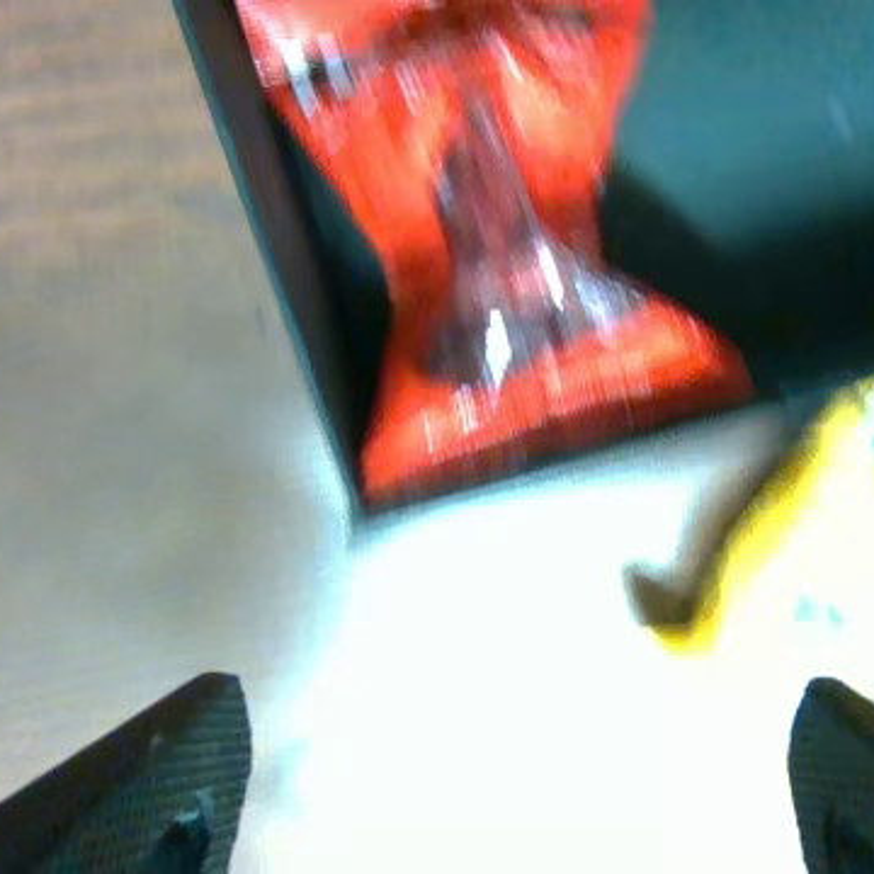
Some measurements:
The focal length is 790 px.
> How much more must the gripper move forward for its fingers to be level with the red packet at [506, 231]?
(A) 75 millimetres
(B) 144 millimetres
B
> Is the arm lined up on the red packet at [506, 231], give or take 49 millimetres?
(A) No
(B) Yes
B
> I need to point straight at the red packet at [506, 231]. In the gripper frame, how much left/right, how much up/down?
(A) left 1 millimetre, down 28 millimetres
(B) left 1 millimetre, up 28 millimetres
B
